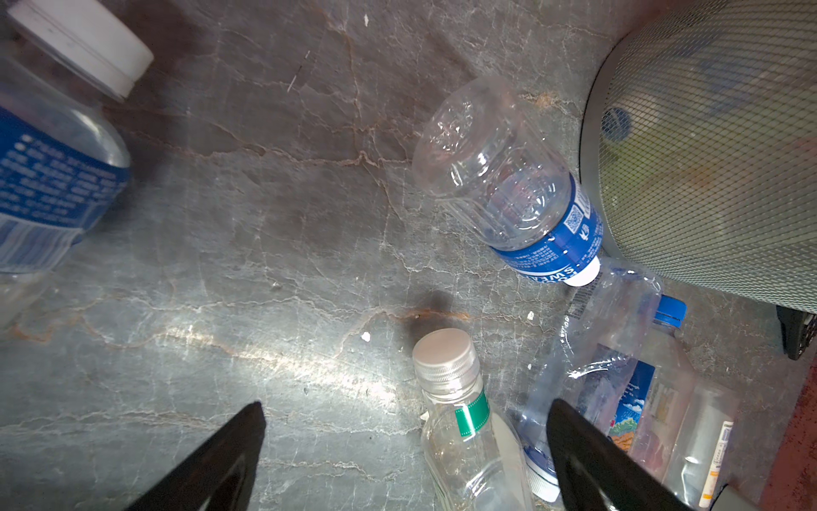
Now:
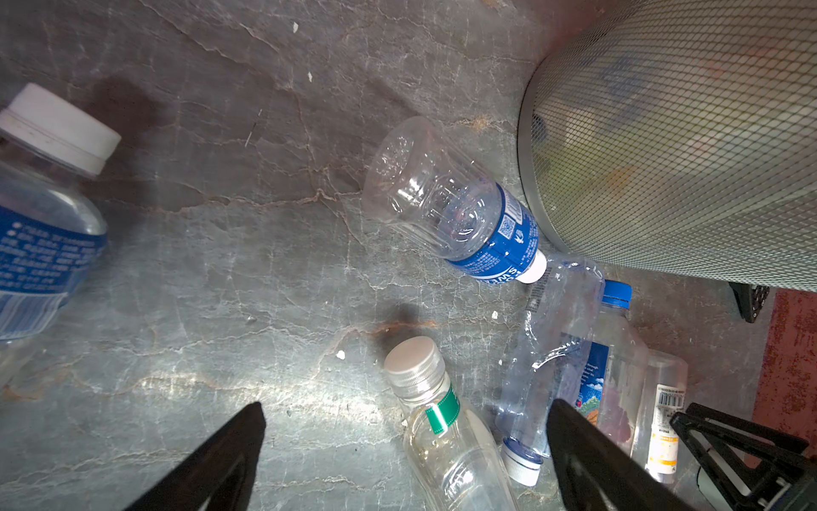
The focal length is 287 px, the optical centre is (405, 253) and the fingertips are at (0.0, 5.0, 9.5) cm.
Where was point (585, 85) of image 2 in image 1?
[676, 70]
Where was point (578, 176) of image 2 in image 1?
[651, 171]
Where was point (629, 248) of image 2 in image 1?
[694, 261]
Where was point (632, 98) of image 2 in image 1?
[731, 87]
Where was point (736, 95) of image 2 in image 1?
out of view
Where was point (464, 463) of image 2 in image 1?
[488, 473]
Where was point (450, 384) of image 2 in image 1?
[482, 386]
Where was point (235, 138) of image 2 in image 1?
[278, 81]
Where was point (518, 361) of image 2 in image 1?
[549, 368]
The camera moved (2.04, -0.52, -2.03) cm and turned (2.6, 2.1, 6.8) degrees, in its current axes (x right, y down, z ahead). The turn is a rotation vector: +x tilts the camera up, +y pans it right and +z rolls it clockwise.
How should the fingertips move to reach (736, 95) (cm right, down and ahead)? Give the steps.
Match in image 1: out of view, so can't triangulate
Estimated depth ~ 14.5 cm
Right of the camera ~ 16.8 cm
Down from the camera ~ -7.5 cm
Offset = (right, down, depth) - fingertips = (16.8, -7.5, 14.5) - (0.0, 5.0, 9.5) = (16.8, -12.5, 5.0) cm
If I closed now, would that point be between the fingertips? no
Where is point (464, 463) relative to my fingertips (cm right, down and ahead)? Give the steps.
Match in image 1: (488, 473)
Lens distortion: small
With the camera's turn undone = (488, 473) rotated by (-2.6, -2.1, -6.8) degrees = (506, 480)
Shift in x = 506 - 464 = 42 px
Pixels from centre = 506 - 405 = 101 px
Depth = (focal length * move right - pixels from centre * move ahead) / shift = (287 * 2.04 - 101 * (-2.03)) / 42 = (585.48 - (-205.03)) / 42 = 790.51 / 42 = 18.8 cm
Right of the camera ~ 3.8 cm
Down from the camera ~ 12.9 cm
Offset = (right, down, depth) - fingertips = (3.8, 12.9, 18.8) - (0.0, 5.0, 9.5) = (3.8, 7.9, 9.3) cm
If I closed now, would that point be between the fingertips? no
